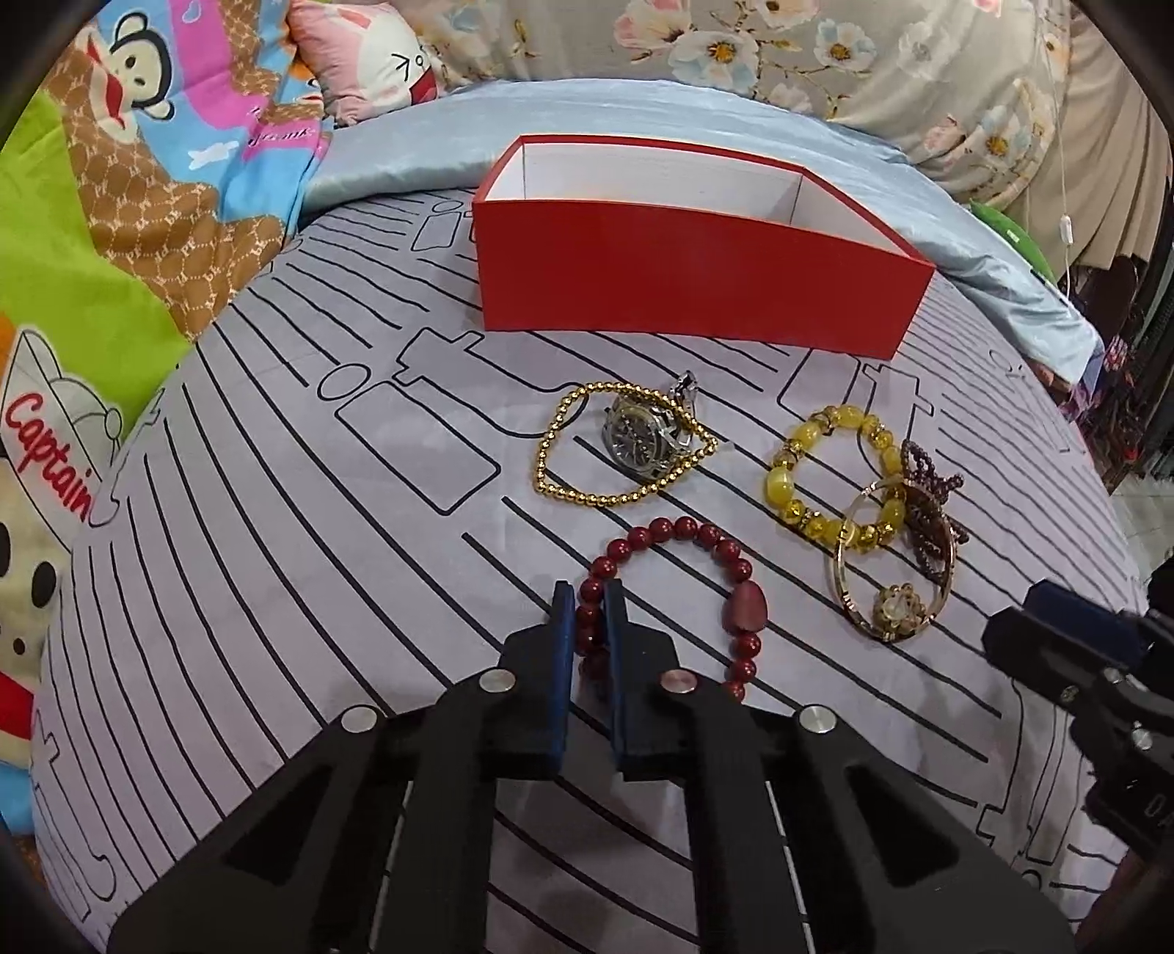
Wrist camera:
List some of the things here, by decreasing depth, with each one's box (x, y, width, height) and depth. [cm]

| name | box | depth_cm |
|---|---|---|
| light blue blanket | [305, 79, 796, 303] | 36.4 |
| red box | [473, 135, 460, 225] | 16.4 |
| silver wristwatch | [602, 371, 95, 110] | 15.2 |
| gold bangle | [533, 382, 187, 126] | 14.9 |
| dark red bead bracelet | [576, 516, 192, 186] | 12.4 |
| gold bangle | [833, 475, 124, 168] | 12.1 |

